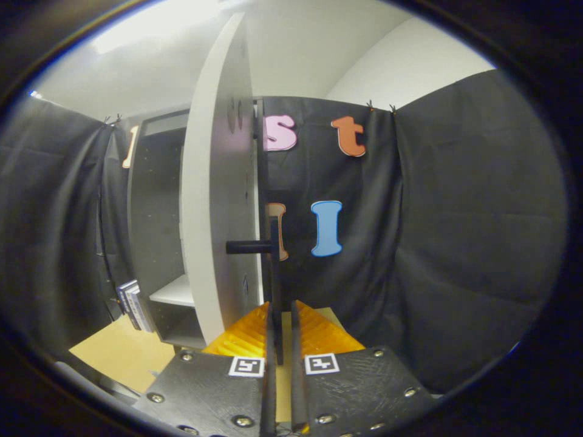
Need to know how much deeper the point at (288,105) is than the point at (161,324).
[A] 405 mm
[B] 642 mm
A
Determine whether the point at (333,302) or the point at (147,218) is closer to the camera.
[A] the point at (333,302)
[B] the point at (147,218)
B
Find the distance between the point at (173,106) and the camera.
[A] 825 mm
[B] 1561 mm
A
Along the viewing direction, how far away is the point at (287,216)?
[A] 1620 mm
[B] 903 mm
B
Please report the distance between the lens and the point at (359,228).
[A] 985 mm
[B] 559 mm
A
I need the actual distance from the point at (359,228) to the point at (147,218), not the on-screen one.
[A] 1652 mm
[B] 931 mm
B
